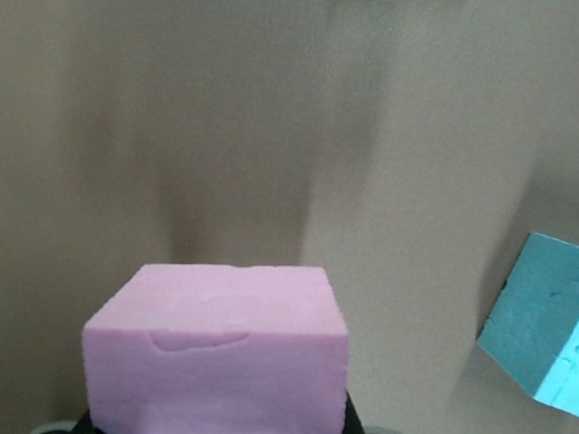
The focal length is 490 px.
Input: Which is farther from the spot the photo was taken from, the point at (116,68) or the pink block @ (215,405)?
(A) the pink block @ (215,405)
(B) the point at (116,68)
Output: B
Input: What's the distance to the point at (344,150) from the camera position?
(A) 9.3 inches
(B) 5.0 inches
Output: A
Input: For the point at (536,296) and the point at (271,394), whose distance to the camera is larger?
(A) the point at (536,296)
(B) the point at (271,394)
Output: A
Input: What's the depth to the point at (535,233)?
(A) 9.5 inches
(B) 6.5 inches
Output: A
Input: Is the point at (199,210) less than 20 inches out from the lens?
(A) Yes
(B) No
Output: A
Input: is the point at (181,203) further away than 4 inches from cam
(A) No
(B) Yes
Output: B
